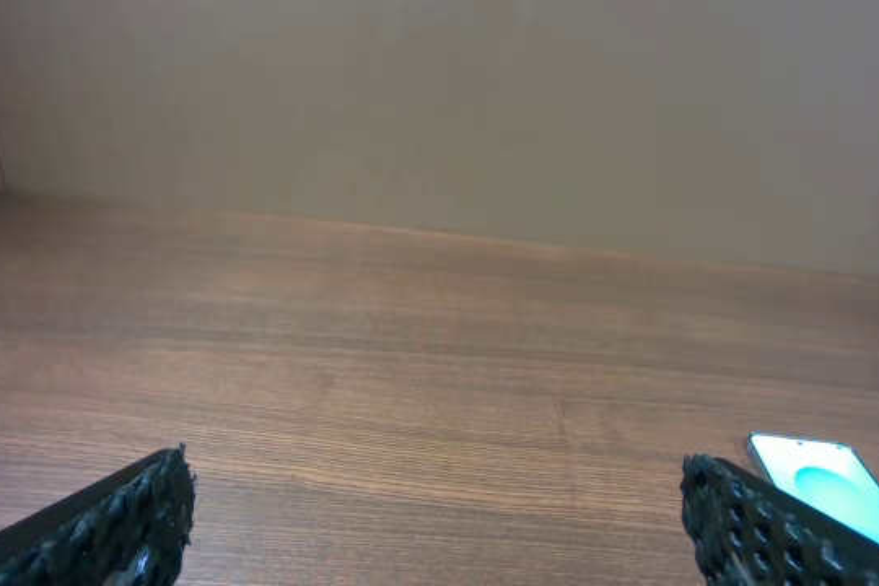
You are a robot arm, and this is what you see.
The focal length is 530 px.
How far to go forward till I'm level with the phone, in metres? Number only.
0.179
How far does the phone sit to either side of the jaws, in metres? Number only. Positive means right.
+0.233
